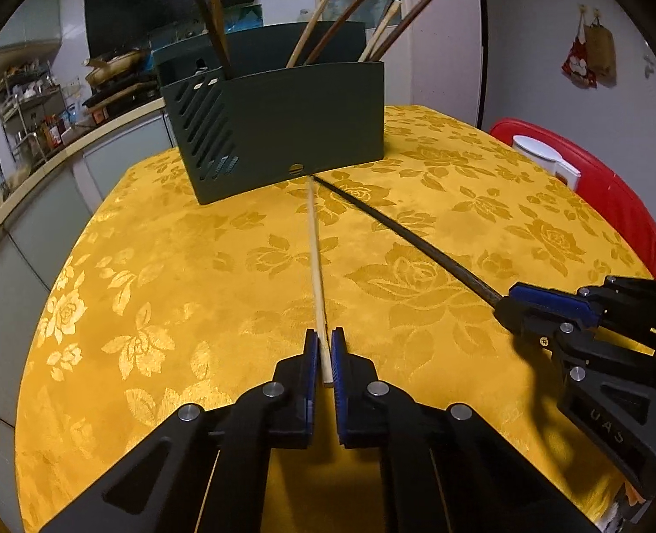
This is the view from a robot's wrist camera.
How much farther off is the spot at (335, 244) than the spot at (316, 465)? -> 9.5 cm
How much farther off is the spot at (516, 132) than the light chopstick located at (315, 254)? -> 36.8 cm
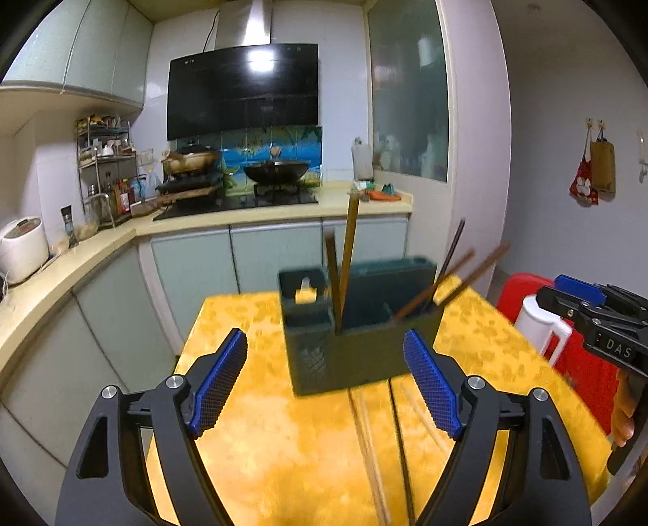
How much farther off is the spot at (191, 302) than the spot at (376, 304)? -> 68.6 cm
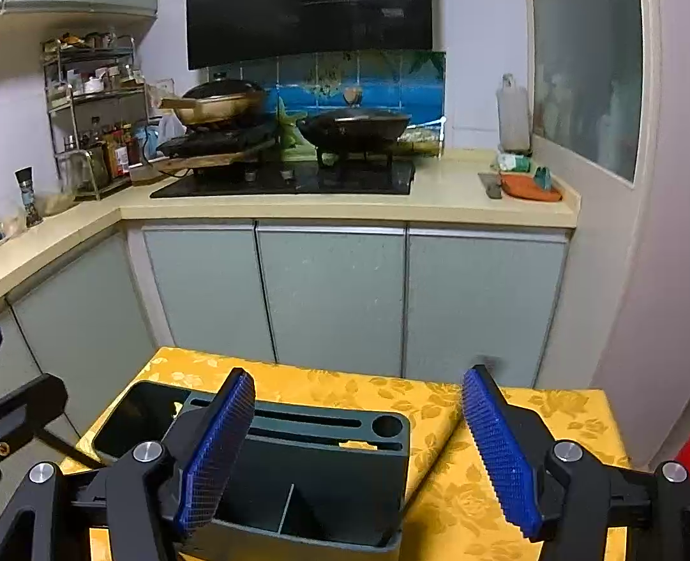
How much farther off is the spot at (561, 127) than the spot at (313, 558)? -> 65.6 cm
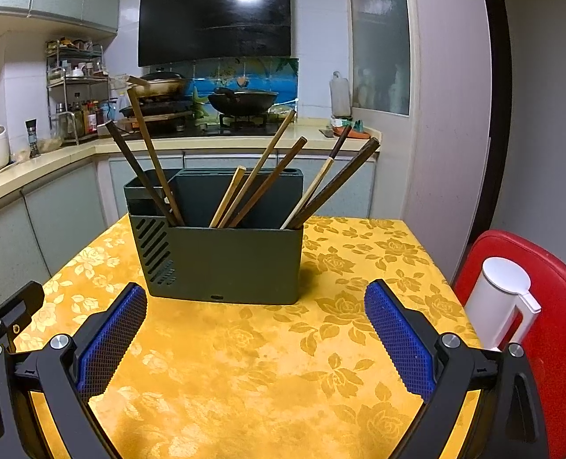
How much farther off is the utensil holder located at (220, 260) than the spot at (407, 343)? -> 24.3 cm
